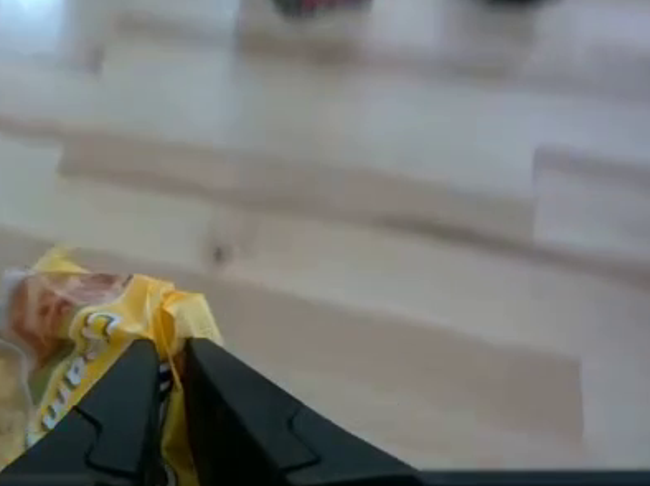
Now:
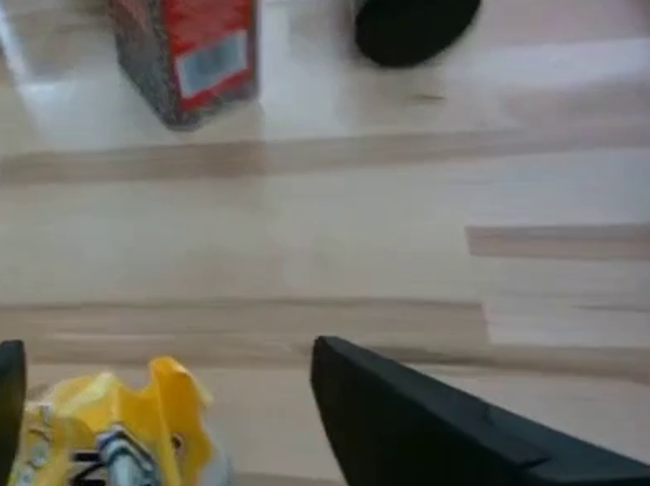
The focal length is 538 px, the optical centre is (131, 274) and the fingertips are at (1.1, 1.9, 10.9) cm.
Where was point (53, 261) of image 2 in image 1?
[160, 107]
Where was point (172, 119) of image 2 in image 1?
[291, 9]
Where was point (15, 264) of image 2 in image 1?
[124, 104]
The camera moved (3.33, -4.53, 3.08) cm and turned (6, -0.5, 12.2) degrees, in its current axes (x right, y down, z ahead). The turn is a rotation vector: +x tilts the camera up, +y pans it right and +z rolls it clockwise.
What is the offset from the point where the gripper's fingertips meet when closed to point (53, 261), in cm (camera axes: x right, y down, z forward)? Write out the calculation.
Match in image 1: (160, 107)
Lens distortion: small
Corrected for the turn = (160, 107) rotated by (-6, 0.5, -12.2) degrees = (135, 164)
Parallax in y = 164 − 261 = -97 px
Pixels from centre = 164 − 274 = -110 px
Depth = (focal length × move down − pixels from centre × move ahead) ÷ parallax = (538 × (-4.53) − (-110) × 3.08) ÷ (-97) = (-2437.14 − (-338.8)) ÷ (-97) = -2098.34 ÷ (-97) = 21.6 cm
Right of the camera = (x − centre x) × depth ÷ focal length = (53 − 131) × 21.6 ÷ 538 = -3.1 cm
Down from the camera = (y − centre y) × depth ÷ focal length = (261 − 274) × 21.6 ÷ 538 = -0.5 cm
From the fingertips = (right, down, depth) − fingertips = (-3.1, -0.5, 21.6) − (1.1, 1.9, 10.9) = (-4.2, -2.4, 10.7) cm
Would the fingertips close on that exact spot? no
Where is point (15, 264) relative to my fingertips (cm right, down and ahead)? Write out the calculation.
Match in image 1: (124, 104)
Lens distortion: small
Corrected for the turn = (124, 104) rotated by (-6, 0.5, -12.2) degrees = (100, 168)
Parallax in y = 168 − 264 = -96 px
Pixels from centre = 168 − 274 = -106 px
Depth = (focal length × move down − pixels from centre × move ahead) ÷ parallax = (538 × (-4.53) − (-106) × 3.08) ÷ (-96) = (-2437.14 − (-326.48)) ÷ (-96) = -2110.66 ÷ (-96) = 22.0 cm
Right of the camera = (x − centre x) × depth ÷ focal length = (15 − 131) × 22.0 ÷ 538 = -4.7 cm
Down from the camera = (y − centre y) × depth ÷ focal length = (264 − 274) × 22.0 ÷ 538 = -0.4 cm
From the fingertips = (right, down, depth) − fingertips = (-4.7, -0.4, 22.0) − (1.1, 1.9, 10.9) = (-5.8, -2.3, 11.1) cm
Would the fingertips close on that exact spot? no
